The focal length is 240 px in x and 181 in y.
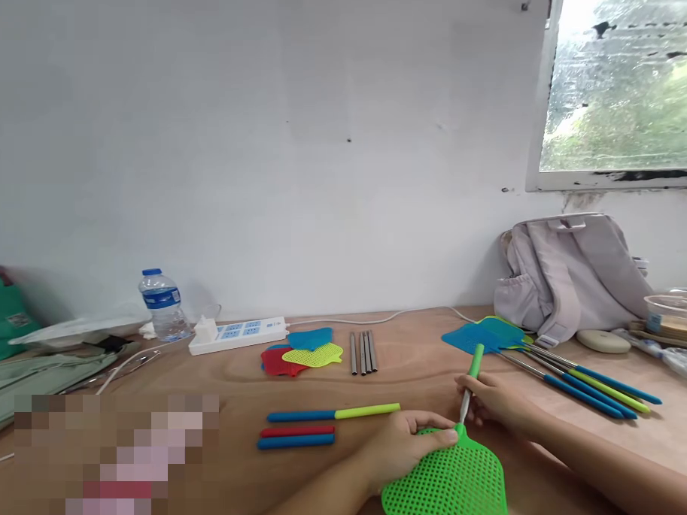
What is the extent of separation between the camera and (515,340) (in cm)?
45.5

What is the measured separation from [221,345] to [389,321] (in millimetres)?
395

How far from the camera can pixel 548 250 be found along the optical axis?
20.94 inches

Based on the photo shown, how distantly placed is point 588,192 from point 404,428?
88.9cm

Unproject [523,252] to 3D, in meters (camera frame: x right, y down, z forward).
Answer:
(0.445, -0.016, 0.544)

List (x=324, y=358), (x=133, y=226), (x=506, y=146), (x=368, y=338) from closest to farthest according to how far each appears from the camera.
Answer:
(x=324, y=358), (x=368, y=338), (x=506, y=146), (x=133, y=226)

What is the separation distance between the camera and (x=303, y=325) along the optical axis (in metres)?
0.64

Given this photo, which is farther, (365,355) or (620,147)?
(620,147)

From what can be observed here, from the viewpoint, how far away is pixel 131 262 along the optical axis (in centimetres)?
72.7

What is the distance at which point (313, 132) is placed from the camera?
0.59 metres

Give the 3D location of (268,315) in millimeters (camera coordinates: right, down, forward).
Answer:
(-207, 215, 692)

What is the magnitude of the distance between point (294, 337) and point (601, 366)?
615 millimetres

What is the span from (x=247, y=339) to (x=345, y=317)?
24.6cm

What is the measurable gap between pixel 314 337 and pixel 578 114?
853.4cm

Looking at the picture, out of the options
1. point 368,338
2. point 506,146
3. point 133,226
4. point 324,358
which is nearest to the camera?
point 324,358

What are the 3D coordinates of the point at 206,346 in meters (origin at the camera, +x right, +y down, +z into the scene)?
(-0.295, 0.259, 0.552)

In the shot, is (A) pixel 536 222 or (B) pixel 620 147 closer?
(A) pixel 536 222

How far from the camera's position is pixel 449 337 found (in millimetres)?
506

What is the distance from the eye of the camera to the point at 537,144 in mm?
611

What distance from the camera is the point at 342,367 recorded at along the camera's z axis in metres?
0.45

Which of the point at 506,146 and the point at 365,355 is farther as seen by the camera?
the point at 506,146

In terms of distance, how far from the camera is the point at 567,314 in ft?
1.43

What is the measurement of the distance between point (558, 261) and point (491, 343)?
12.02 inches
